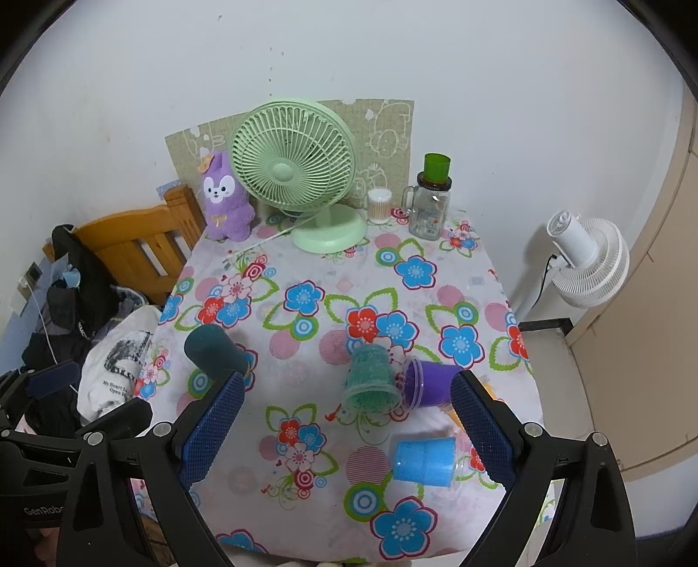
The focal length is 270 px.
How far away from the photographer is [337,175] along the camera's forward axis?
0.388 m

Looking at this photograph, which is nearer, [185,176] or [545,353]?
[185,176]

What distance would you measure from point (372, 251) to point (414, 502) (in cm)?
46.6

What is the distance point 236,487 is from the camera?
0.929 feet

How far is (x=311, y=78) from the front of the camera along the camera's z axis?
0.413 meters

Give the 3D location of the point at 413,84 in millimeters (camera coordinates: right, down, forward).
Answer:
(139, -449, 418)

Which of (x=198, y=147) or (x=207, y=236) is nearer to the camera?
(x=198, y=147)

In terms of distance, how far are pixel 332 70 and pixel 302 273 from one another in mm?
438

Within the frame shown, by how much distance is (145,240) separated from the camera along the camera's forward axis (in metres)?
0.665

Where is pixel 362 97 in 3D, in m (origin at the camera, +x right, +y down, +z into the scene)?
(0.032, -0.422, 0.448)

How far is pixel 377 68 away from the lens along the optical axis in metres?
0.394

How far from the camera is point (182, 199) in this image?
22.29 inches

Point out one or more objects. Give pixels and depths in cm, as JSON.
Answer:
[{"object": "floral tablecloth", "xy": [306, 332], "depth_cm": 44.3}, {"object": "glittery teal cup", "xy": [371, 378], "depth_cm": 31.7}]

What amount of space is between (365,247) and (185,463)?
540mm

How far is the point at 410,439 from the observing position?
0.323 m

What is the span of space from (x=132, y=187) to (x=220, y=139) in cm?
34.3

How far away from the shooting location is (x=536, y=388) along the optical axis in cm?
34.2

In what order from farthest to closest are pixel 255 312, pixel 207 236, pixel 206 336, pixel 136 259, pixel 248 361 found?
pixel 136 259
pixel 207 236
pixel 255 312
pixel 248 361
pixel 206 336
